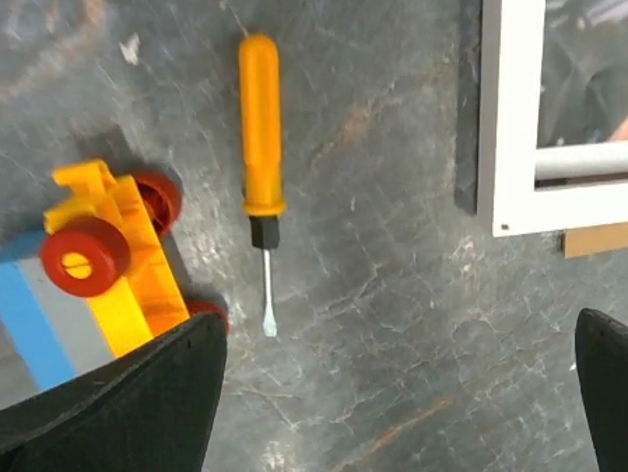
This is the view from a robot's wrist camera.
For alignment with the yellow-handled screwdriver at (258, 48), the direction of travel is left.
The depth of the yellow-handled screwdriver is 9.4 inches.
